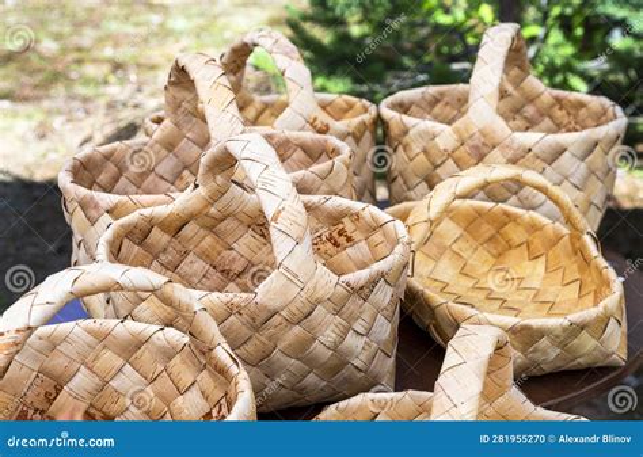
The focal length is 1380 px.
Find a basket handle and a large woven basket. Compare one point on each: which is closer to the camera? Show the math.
Basket handle: pixel (480, 182), depth ≈ 147.5 cm
Large woven basket: pixel (277, 274), depth ≈ 124.4 cm
Depths: 124.4 < 147.5
Closer to the camera: large woven basket
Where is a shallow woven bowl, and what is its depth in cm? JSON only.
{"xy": [514, 274], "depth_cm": 165.6}
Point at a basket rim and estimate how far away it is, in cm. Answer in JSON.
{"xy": [170, 197], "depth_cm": 147.8}
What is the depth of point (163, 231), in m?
1.461
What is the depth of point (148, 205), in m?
1.480
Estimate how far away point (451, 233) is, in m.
1.697
